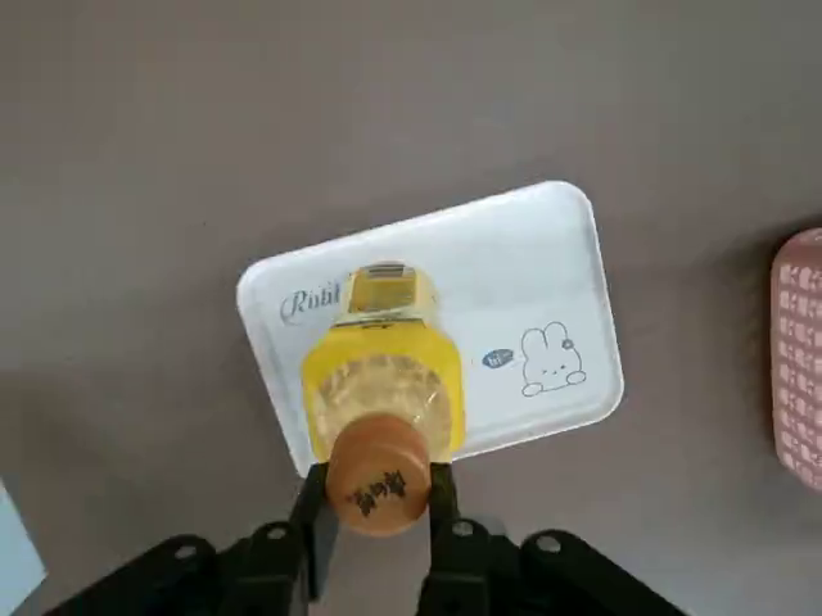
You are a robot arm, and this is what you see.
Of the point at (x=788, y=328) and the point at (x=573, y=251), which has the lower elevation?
Of the point at (x=788, y=328) and the point at (x=573, y=251), the point at (x=573, y=251) is lower.

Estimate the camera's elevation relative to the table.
The camera is 42.5 centimetres above the table.

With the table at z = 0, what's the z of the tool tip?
To bring its tips level with the table, the hand must descend 28.4 centimetres.

